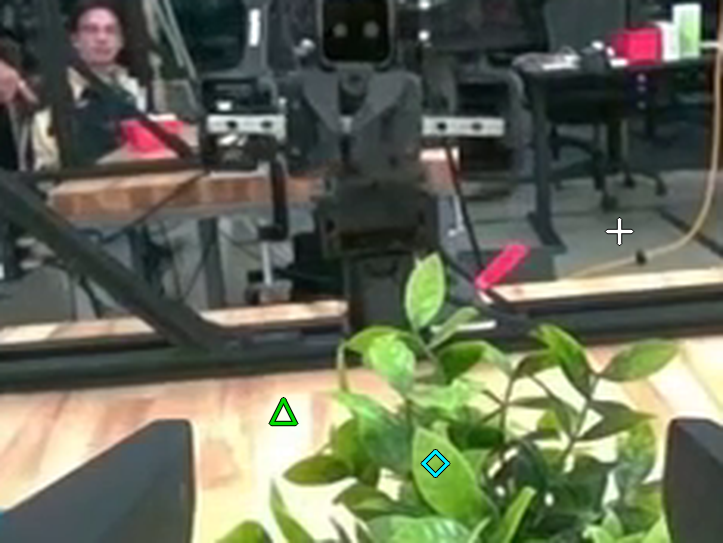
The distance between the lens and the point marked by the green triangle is 0.7 m.
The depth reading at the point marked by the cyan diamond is 0.3 m.
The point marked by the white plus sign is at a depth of 4.1 m.
